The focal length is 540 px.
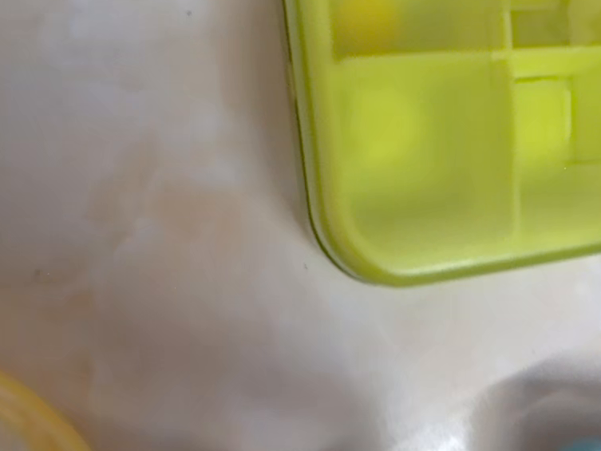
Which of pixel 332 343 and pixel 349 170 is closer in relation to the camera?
pixel 349 170

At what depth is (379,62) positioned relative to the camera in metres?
0.088

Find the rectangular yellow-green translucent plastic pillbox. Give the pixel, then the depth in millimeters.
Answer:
(522, 49), 93 millimeters

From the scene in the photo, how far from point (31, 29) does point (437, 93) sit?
0.067 m

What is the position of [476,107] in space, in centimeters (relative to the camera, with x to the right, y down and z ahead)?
(3.1, -1.9, 9.1)

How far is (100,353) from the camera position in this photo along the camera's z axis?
0.325 ft

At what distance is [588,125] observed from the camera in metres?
0.096

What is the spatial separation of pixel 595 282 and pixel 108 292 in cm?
10.4

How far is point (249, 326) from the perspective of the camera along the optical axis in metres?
0.104

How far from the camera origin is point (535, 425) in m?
0.116

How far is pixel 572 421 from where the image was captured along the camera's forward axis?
117 mm

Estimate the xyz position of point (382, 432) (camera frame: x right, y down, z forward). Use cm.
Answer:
(1.8, 4.1, 10.9)

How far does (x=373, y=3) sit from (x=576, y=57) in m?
0.039

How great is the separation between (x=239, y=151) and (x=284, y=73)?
1.6cm

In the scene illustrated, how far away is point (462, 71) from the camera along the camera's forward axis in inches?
3.56

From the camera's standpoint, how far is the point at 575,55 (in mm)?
95
